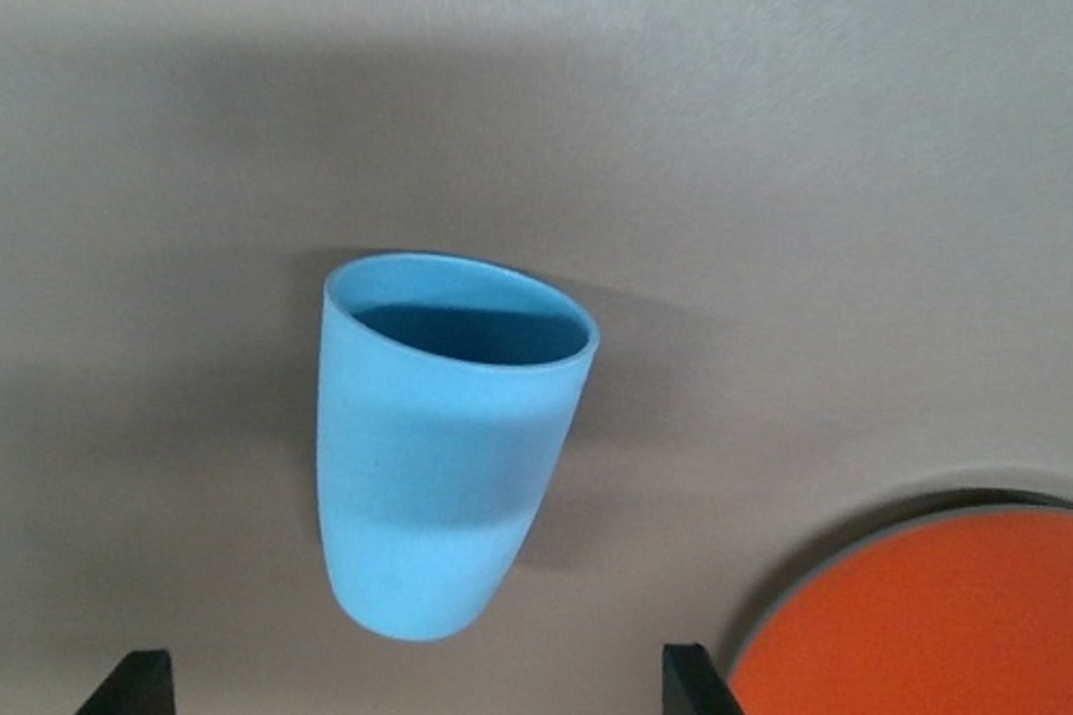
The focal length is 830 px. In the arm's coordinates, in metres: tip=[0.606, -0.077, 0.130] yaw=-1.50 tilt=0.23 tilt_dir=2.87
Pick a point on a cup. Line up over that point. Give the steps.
Cup: at (461, 407)
Spot straight below the gripper: (450, 499)
Offset right in the picture ≈ 0.004 m
Offset up in the picture ≈ 0.029 m
Picture right, in the arm's axes = (cos(yaw), sin(yaw)) = (cos(-1.50), sin(-1.50)) = (0.071, -0.997)
Picture up, in the arm's axes = (-sin(yaw), cos(yaw)) = (0.997, 0.071)
Move = offset right × picture right + offset up × picture up = 0.004 × (0.071, -0.997) + 0.029 × (0.997, 0.071) = (0.029, -0.002) m
Target = tip + move = (0.606, -0.077) + (0.029, -0.002) = (0.635, -0.079) m
Length of the move = √(0.029² + (-0.002)²) = 0.029 m
Lined up already (within 0.02 m)? 0.029 ≥ 0.02, so no
